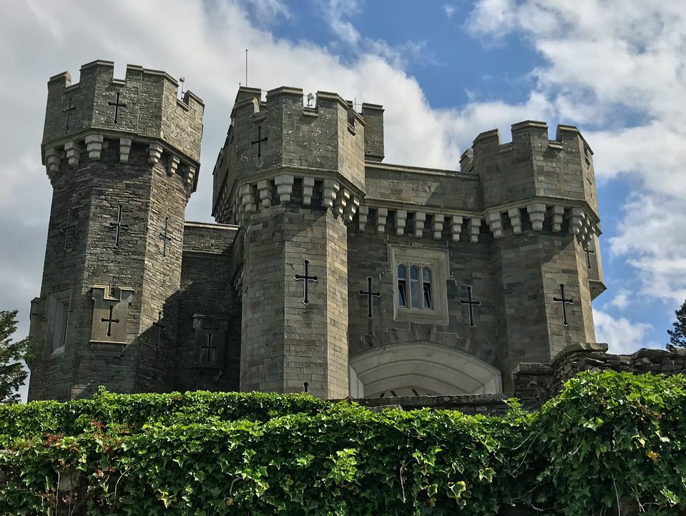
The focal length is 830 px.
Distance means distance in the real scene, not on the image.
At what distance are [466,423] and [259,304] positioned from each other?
9012mm

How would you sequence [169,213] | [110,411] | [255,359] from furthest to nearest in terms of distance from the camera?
1. [169,213]
2. [255,359]
3. [110,411]

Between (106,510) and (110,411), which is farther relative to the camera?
(110,411)

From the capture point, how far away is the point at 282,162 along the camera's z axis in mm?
19336

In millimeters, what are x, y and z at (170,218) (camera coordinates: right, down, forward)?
(-4498, -1036, 21666)

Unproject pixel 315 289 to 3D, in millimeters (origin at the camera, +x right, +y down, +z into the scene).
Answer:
(-603, 689, 18501)

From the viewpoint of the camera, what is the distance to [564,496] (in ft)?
31.0

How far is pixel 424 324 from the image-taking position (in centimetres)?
2034

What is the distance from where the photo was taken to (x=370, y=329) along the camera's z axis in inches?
783

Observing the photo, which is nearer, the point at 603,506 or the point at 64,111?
the point at 603,506

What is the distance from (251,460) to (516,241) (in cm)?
1284

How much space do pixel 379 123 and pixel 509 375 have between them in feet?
29.4

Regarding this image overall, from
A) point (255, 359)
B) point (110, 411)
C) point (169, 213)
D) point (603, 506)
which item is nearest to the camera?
point (603, 506)

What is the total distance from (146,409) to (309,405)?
8.56 feet

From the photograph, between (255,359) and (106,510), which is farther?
(255,359)

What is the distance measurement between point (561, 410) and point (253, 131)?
12.4 metres

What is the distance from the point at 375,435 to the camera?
10056 mm

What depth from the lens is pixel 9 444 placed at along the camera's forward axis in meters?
10.5

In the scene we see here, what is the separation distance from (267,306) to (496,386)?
5971 millimetres

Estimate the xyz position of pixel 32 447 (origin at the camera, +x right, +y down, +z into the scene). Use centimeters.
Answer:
(-377, 230, 1008)

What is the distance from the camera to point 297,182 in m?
19.5

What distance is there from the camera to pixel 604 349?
12.6 m

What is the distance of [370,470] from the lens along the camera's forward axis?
32.4ft
